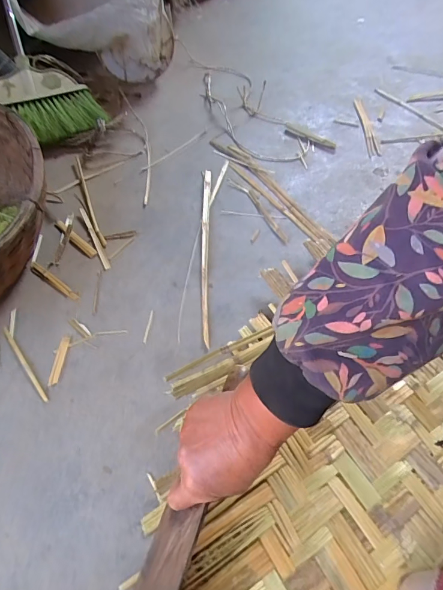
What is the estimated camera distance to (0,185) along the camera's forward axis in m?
0.70

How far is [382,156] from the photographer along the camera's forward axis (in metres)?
0.81

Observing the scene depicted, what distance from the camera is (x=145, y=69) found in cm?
100.1

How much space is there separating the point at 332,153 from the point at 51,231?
1.951ft

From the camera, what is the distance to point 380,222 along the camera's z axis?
23.8 cm

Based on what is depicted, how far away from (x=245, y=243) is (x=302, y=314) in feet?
1.35

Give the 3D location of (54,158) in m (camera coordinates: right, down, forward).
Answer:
(-0.352, -0.289, 0.799)

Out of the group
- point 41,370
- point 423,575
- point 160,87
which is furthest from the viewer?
point 160,87

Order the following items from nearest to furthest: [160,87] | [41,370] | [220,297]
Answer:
1. [41,370]
2. [220,297]
3. [160,87]

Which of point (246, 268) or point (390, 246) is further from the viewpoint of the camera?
point (246, 268)

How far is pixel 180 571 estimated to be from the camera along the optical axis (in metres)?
0.30

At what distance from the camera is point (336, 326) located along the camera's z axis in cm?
24.9

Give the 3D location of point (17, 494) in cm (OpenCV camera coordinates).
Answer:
(-22.6, 22.2, 42.0)

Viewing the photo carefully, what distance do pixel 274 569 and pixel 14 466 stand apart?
12.13 inches

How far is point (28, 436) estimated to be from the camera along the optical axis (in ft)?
1.51

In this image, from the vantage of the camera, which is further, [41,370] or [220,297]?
[220,297]

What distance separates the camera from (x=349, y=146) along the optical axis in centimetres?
84.1

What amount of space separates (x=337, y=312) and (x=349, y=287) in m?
0.02

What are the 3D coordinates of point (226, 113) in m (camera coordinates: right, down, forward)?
(0.012, -0.429, 0.893)

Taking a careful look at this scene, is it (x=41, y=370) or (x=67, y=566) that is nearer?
(x=67, y=566)

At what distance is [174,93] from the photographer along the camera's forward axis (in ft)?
3.29

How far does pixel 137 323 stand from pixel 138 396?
114 millimetres

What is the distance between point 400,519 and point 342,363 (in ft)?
0.85
